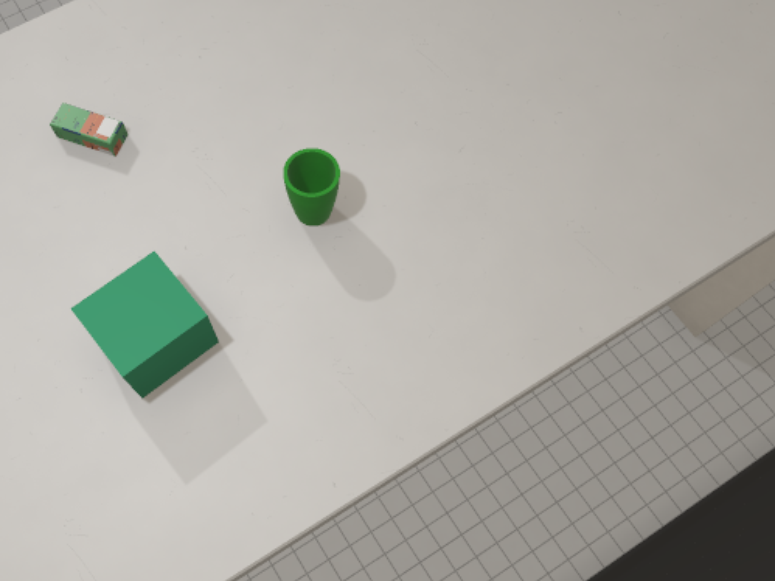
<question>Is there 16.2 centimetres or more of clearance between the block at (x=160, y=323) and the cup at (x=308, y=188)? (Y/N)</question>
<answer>N.</answer>
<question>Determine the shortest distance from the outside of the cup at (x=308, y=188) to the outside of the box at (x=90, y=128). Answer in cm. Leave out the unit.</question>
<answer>16.4</answer>
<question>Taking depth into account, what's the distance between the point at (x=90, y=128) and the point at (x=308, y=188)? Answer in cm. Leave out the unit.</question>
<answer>19.9</answer>
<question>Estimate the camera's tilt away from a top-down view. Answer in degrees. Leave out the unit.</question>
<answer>25</answer>
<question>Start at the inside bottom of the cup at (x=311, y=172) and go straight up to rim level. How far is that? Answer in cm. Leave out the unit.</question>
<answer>5.3</answer>
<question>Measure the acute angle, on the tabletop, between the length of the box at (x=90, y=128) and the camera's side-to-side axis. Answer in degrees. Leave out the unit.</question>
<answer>19</answer>
